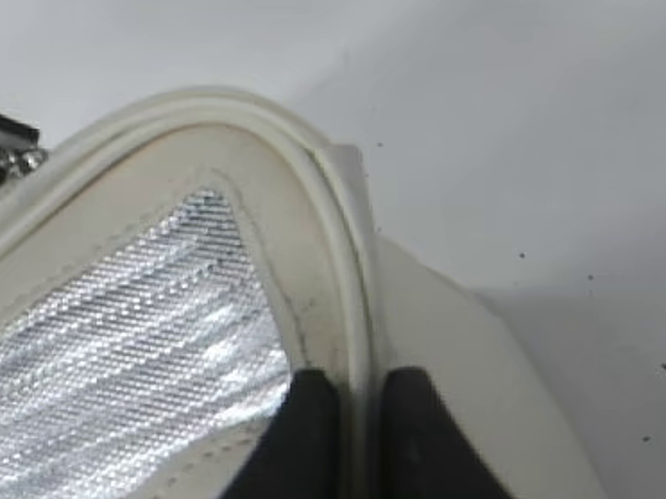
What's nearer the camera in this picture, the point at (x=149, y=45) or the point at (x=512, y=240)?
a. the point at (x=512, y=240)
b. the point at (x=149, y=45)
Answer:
a
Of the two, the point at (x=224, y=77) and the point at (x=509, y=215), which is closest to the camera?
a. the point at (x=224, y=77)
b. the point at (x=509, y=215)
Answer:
b
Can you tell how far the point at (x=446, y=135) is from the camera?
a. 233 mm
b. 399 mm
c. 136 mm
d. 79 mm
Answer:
a
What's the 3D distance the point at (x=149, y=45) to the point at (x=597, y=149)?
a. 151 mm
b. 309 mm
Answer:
a
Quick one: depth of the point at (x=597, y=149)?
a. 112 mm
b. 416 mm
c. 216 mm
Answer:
c
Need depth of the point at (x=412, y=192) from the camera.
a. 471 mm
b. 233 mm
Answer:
b
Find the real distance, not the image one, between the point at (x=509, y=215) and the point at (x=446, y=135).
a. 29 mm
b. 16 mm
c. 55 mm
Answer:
a
